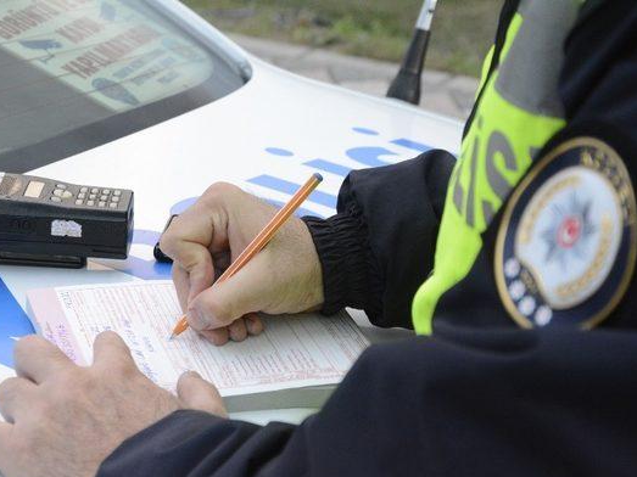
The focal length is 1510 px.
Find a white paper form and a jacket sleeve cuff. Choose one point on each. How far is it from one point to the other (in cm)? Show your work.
White paper form: pixel (191, 352), depth ≈ 89.0 cm
Jacket sleeve cuff: pixel (342, 259), depth ≈ 96.7 cm
Difference in the image plane ≈ 10.8 cm
Depth difference = 96.7 − 89.0 = 7.7 cm
Total distance = √(difference in the image plane² + depth difference²) = √(10.8² + 7.7²) = 13.3 cm
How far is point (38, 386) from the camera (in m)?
0.805
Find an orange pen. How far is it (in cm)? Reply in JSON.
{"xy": [262, 237], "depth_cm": 93.0}
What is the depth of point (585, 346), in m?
0.660
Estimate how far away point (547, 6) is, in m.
0.718
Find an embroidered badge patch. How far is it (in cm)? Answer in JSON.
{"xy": [568, 237], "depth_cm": 68.6}
